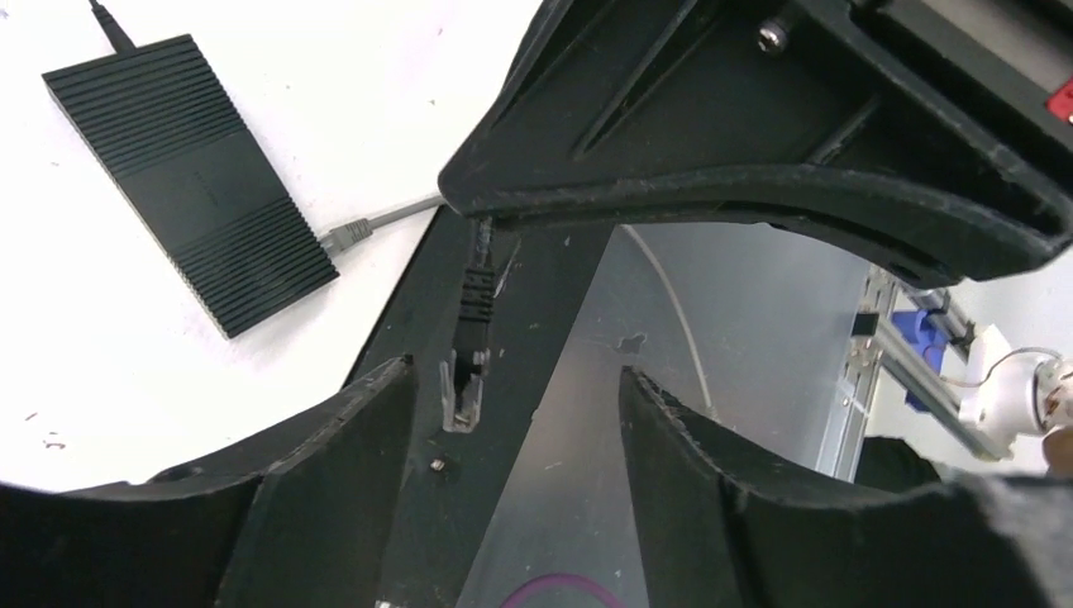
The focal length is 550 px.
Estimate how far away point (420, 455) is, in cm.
35.3
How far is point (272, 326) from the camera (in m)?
0.309
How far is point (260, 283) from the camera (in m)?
0.282
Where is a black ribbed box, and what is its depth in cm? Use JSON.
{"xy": [143, 100], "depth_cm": 25.6}
